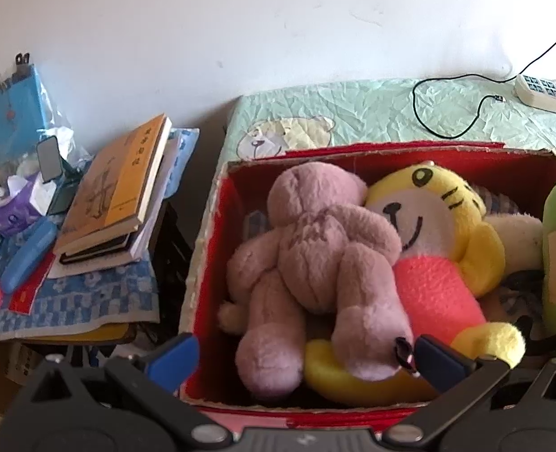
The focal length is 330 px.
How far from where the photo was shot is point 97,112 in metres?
0.64

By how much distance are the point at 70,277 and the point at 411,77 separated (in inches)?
27.40

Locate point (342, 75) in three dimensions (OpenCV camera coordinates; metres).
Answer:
(0.120, -0.295, 0.595)

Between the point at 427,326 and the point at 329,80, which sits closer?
the point at 427,326

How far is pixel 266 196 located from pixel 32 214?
547 mm

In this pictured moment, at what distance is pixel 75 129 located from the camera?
2.173 ft

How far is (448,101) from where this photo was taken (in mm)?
508

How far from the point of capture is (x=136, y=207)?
403 millimetres

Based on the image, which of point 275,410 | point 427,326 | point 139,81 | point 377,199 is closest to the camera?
point 275,410

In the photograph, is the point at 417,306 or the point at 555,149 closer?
the point at 417,306

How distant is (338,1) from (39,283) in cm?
67.7

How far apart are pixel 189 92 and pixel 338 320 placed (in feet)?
1.99

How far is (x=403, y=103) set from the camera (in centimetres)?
51.8

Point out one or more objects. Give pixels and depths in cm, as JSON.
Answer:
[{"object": "pink plush bear", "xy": [321, 262], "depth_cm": 17.5}, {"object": "yellow tiger plush", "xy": [437, 235], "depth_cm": 18.5}, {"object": "blue pencil case", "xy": [28, 256], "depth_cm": 44.5}, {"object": "red cardboard box", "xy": [209, 235], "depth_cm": 21.6}, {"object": "power strip", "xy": [552, 94], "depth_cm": 44.2}]

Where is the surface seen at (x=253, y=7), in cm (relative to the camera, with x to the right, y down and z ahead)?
(-5.2, -38.7, 49.8)

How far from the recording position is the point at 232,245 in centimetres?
24.5

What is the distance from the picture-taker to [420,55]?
0.55m

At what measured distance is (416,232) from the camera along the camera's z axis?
0.624 ft
